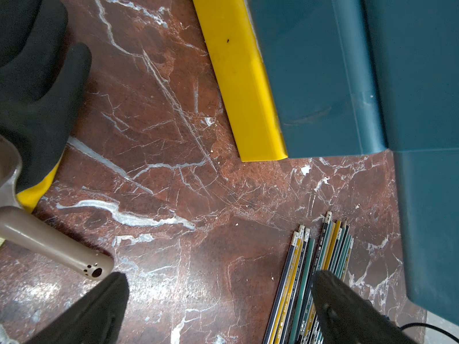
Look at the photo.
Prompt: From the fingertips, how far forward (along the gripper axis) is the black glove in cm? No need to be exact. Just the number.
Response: 9

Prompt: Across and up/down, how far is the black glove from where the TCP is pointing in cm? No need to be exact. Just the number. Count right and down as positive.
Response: (-15, -9)

